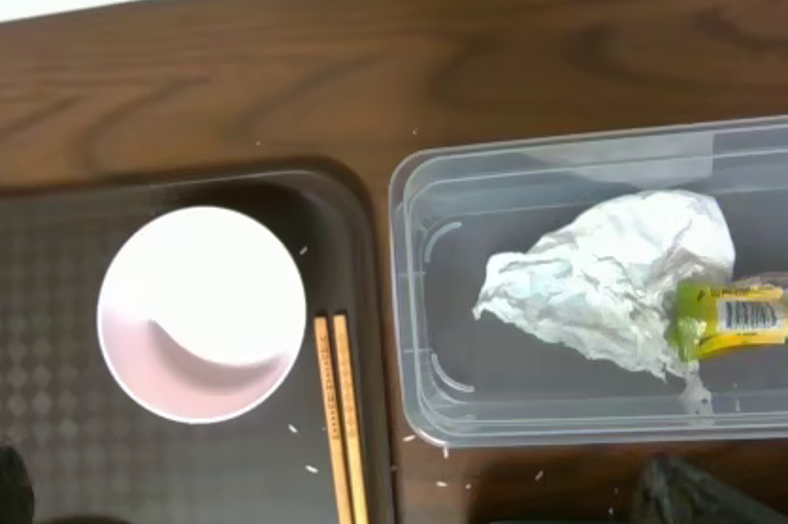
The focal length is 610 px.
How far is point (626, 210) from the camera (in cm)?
33.6
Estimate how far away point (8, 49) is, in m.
0.434
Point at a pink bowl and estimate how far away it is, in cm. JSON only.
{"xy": [202, 291], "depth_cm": 37.8}
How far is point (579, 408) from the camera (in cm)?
34.7
